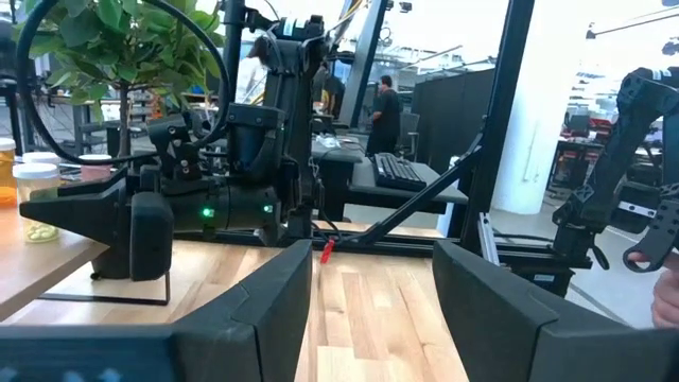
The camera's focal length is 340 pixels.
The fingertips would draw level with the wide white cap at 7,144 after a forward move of 233 mm.
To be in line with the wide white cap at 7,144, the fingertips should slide 340 mm left.
